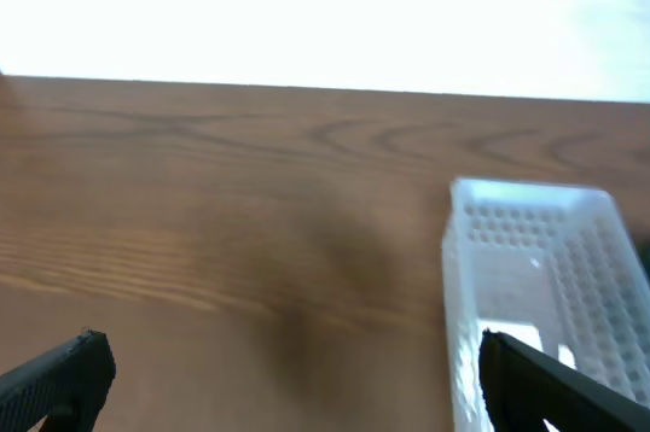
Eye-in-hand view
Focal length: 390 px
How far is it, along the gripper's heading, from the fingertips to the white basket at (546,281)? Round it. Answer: 9 inches.
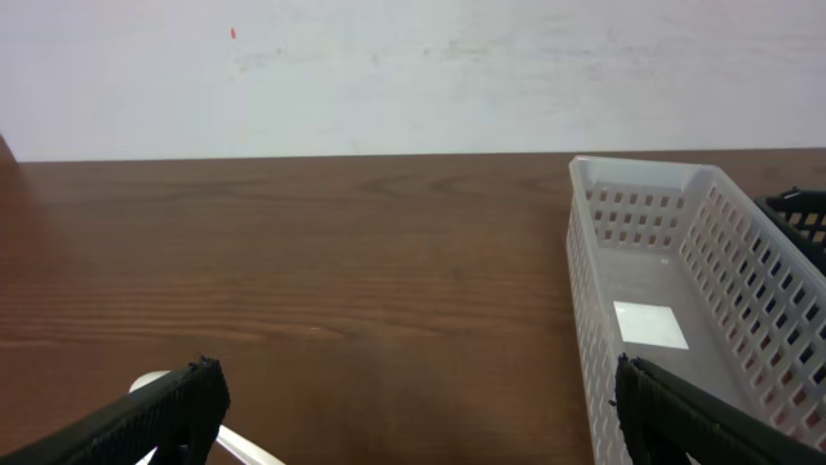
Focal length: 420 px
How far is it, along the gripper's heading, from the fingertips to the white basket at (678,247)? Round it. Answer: 11 inches.
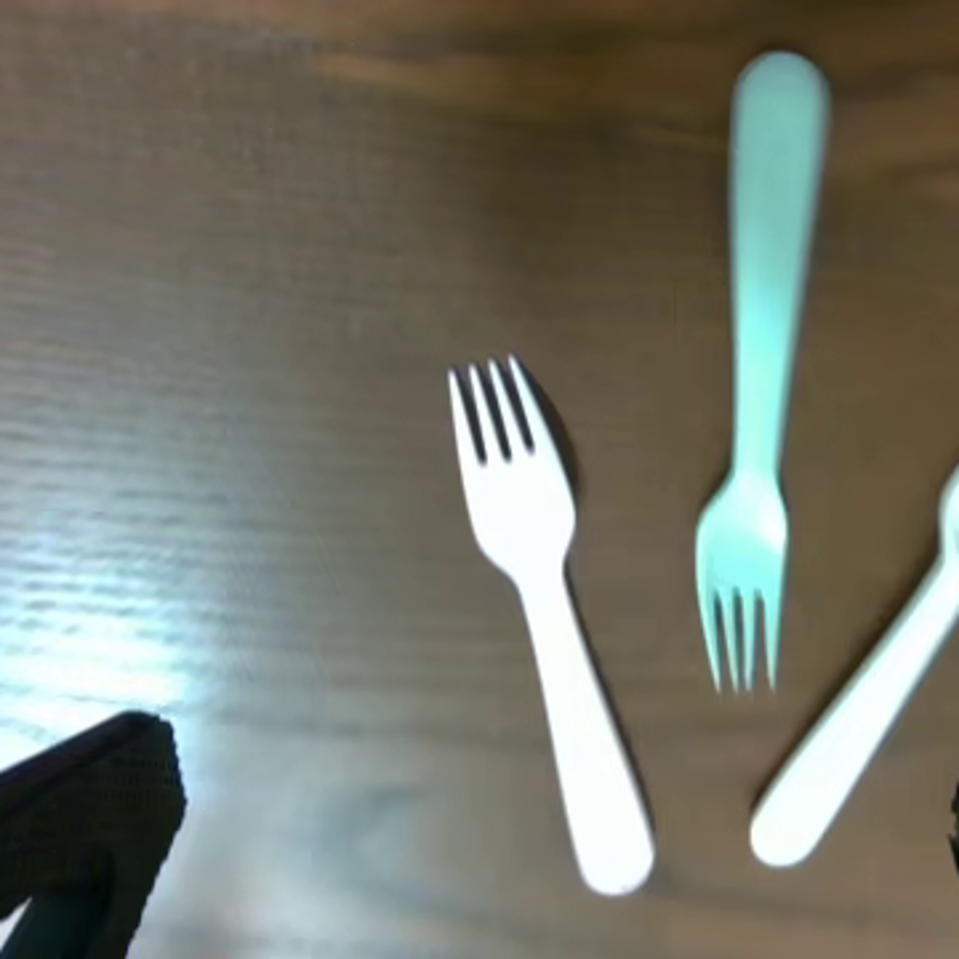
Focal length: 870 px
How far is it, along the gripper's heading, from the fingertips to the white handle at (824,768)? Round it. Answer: 5 inches.
